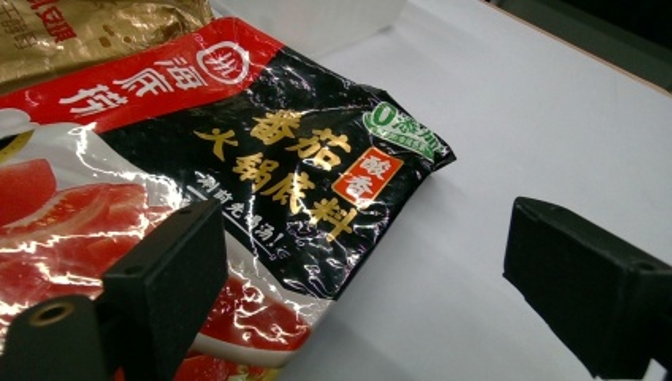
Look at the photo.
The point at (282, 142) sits 15 cm from the camera.
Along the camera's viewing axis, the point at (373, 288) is 15 cm out.
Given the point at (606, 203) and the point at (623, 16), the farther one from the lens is the point at (623, 16).
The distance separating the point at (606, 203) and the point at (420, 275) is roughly 14 cm.
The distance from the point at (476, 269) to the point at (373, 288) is 5 cm.
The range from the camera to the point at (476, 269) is 16 cm.
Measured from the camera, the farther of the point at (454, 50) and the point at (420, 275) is the point at (454, 50).
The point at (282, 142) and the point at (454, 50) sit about 21 cm from each other.
